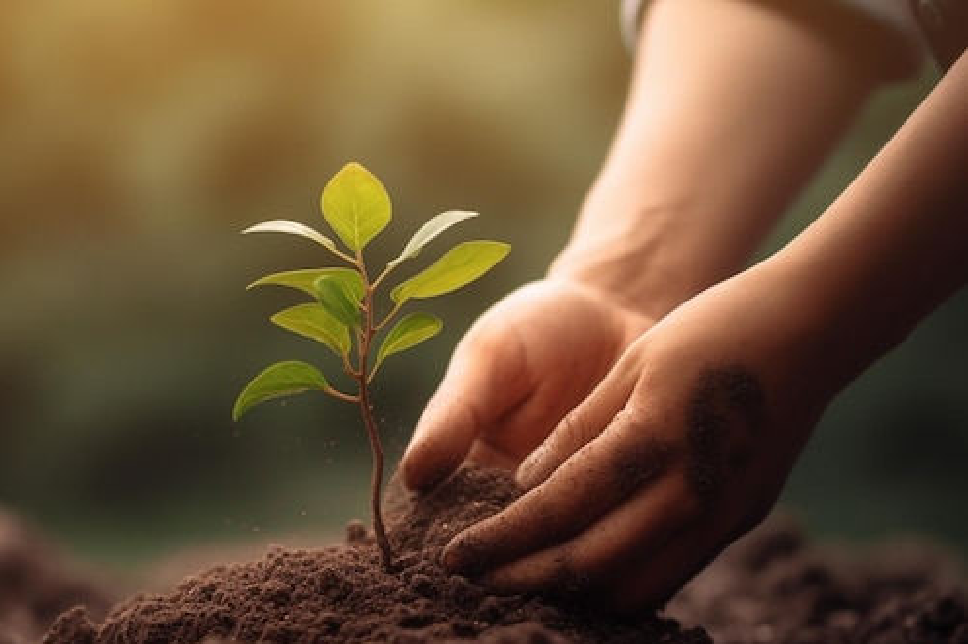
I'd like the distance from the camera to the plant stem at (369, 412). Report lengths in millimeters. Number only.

679

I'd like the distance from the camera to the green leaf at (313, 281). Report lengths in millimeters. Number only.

653

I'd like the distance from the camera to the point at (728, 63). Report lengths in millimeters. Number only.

852

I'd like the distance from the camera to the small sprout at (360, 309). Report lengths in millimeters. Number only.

668

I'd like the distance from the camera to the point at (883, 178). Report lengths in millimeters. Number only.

645

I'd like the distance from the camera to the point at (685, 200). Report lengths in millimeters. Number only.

847

